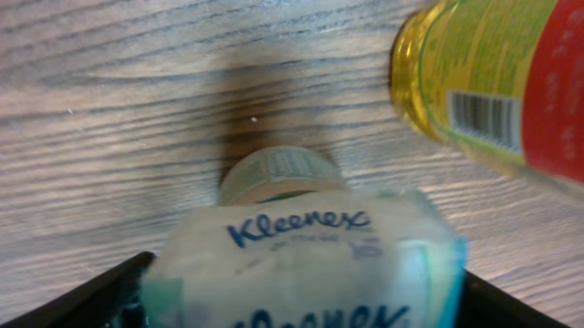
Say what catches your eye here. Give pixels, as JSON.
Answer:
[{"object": "Kleenex tissue pack", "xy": [301, 260]}]

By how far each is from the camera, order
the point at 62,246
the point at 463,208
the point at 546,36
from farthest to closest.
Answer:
the point at 463,208 > the point at 62,246 > the point at 546,36

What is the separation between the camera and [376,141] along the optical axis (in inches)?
6.08

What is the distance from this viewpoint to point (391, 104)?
0.149 metres

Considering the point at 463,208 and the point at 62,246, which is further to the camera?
the point at 463,208

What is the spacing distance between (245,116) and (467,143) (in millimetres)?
94

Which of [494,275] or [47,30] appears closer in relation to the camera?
[47,30]

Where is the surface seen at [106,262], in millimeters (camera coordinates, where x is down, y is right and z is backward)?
(53, -101, -160)

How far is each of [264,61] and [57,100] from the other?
0.094 meters

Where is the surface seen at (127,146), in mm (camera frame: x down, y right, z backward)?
(-9, -79, -141)

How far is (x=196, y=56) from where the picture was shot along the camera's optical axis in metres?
0.131

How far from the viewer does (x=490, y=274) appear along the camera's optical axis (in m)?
0.195

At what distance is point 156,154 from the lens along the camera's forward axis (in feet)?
0.471

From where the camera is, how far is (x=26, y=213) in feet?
0.477

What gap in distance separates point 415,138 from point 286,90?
0.073 meters

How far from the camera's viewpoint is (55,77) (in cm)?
12.7

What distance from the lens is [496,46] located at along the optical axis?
0.082 metres
